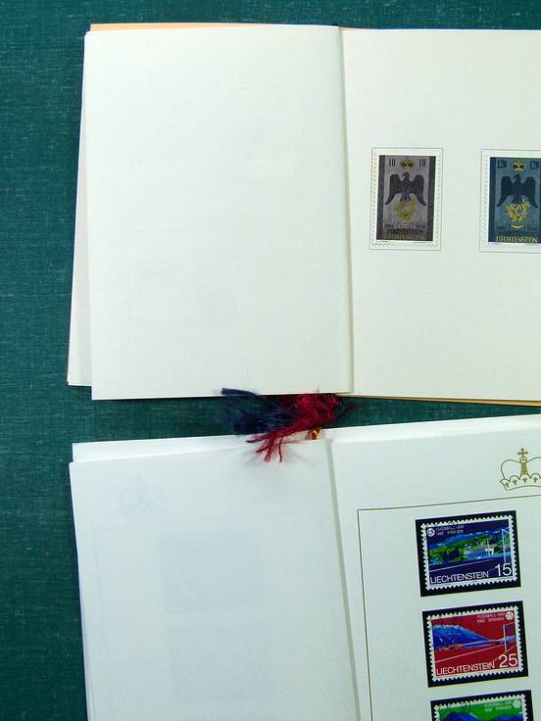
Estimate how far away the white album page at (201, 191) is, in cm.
29.2
